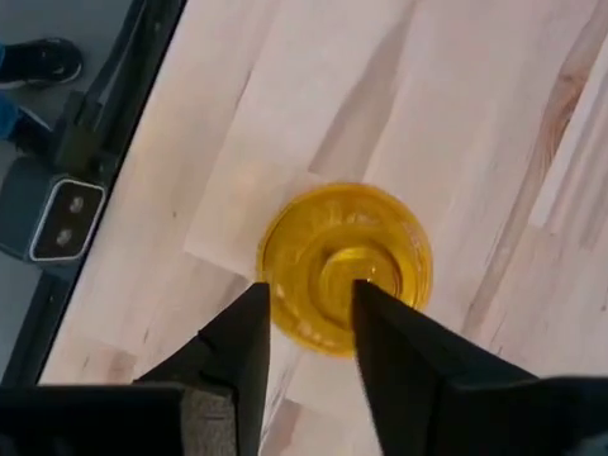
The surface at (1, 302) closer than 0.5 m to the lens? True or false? false
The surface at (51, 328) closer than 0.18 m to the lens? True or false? false
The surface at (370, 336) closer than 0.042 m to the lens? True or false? false
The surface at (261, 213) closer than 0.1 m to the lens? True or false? false
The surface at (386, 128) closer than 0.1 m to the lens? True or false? false
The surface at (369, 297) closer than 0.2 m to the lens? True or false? true
